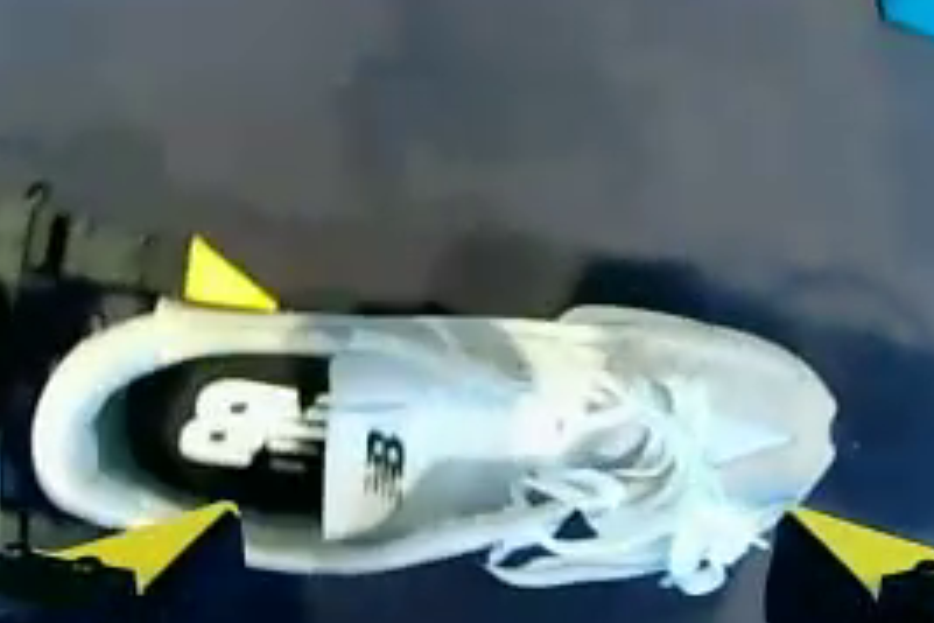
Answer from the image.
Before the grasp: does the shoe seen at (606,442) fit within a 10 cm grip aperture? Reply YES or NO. YES
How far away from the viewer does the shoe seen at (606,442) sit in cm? I'd estimate 22.3 cm.
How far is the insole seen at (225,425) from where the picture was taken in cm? Around 23.1 cm.
